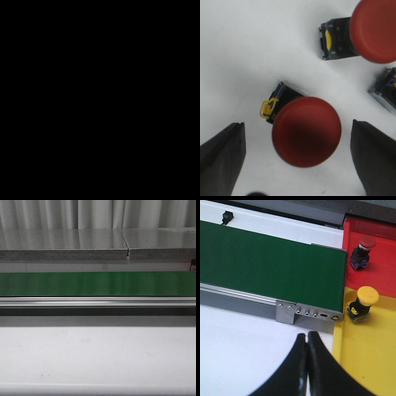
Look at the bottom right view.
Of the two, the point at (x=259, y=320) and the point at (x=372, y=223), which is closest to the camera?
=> the point at (x=259, y=320)
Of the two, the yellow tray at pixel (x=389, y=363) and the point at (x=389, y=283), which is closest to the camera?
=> the yellow tray at pixel (x=389, y=363)
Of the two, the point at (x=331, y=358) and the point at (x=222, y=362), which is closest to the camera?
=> the point at (x=331, y=358)
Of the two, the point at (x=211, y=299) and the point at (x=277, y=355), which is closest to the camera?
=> the point at (x=277, y=355)
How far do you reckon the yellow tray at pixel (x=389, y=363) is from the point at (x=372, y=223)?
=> 366 millimeters
